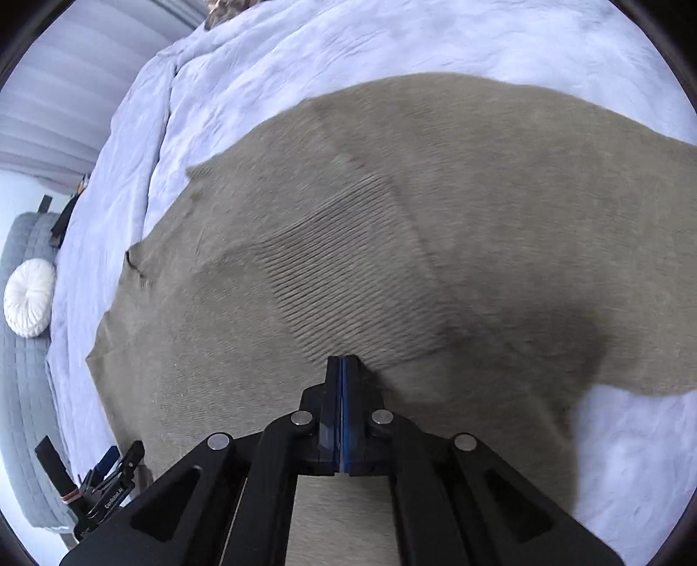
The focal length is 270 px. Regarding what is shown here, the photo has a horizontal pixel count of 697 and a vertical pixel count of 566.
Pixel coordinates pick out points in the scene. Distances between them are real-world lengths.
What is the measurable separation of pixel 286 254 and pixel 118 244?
1.000ft

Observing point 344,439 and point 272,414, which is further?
point 272,414

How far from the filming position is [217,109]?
0.539ft

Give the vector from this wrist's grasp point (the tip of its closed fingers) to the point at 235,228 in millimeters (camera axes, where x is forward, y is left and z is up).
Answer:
(6, 58, 73)

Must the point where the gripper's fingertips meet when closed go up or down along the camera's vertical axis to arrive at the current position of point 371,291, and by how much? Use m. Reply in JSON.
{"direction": "up", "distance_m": 0.038}

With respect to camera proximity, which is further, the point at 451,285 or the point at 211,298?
the point at 211,298

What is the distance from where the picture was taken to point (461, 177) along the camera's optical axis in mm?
87

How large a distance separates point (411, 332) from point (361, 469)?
0.051m

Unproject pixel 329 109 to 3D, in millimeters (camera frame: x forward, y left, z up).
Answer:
(114, 5, 97)

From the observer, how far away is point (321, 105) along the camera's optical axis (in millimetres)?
116

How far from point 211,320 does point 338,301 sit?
8.0 cm

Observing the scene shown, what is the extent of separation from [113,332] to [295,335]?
278 millimetres

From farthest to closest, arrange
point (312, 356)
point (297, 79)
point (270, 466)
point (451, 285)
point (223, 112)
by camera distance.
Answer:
point (223, 112) → point (297, 79) → point (312, 356) → point (451, 285) → point (270, 466)

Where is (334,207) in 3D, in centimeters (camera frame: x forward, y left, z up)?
(11.1, 0.2, 3.8)

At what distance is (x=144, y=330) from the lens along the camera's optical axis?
0.601ft

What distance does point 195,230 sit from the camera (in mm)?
154

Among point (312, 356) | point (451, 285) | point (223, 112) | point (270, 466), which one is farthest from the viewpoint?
point (223, 112)

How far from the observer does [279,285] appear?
12.0 cm

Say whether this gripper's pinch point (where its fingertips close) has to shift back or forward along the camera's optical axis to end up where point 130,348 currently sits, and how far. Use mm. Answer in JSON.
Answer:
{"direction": "forward", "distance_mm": 72}

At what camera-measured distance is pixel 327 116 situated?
0.114 m

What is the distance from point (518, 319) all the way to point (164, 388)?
215 millimetres

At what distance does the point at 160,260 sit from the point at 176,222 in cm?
3.6

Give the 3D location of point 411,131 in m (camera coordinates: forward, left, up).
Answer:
(0.096, -0.031, 0.071)

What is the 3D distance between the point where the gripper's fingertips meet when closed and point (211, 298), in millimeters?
83

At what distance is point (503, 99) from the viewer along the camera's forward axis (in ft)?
0.263

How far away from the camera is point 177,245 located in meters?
0.169
